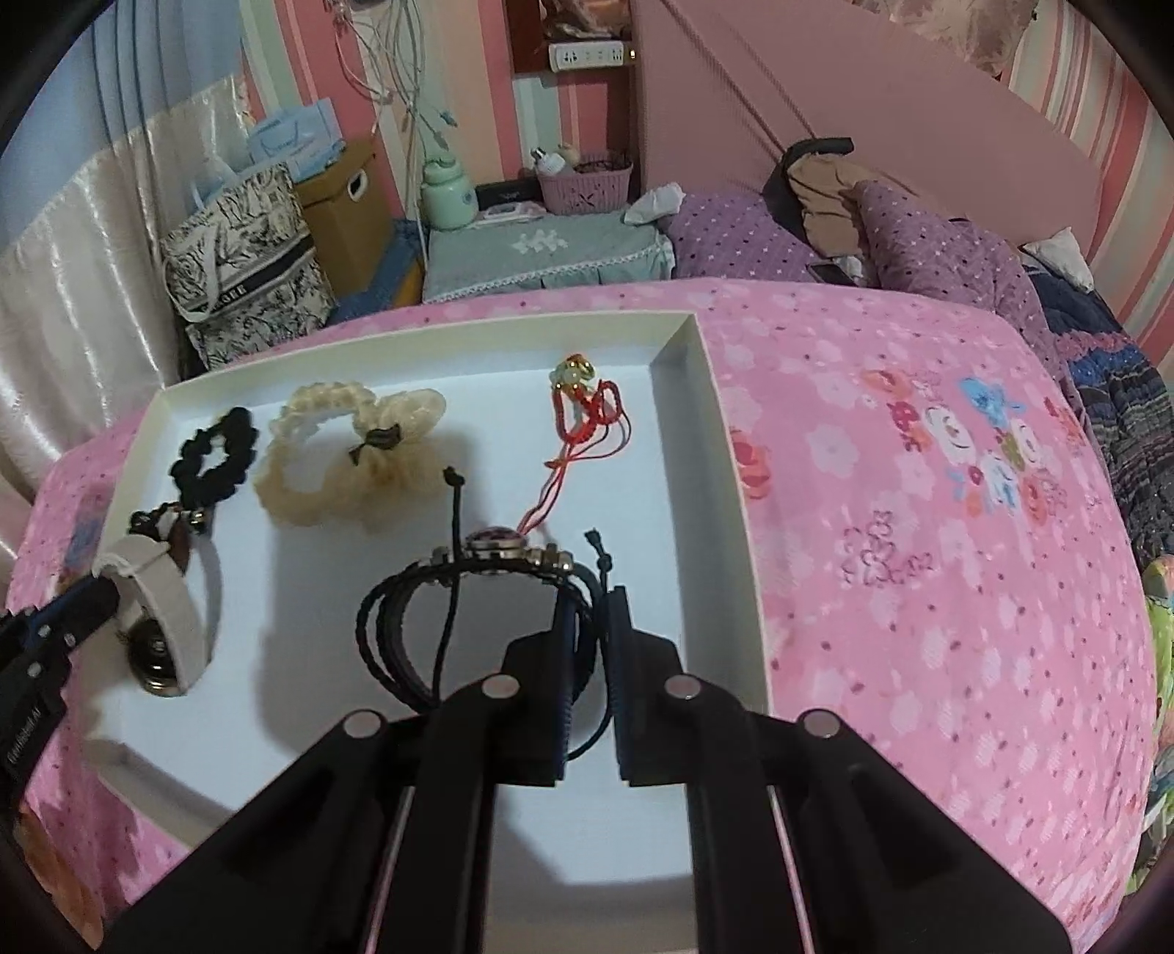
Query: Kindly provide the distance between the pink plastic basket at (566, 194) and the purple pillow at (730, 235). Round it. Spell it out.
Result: thirty-five centimetres
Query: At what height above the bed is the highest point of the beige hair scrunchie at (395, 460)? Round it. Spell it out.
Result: four centimetres
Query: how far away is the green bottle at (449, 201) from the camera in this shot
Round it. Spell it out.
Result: seventy-seven centimetres
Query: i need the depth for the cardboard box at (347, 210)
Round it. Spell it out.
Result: sixty-three centimetres
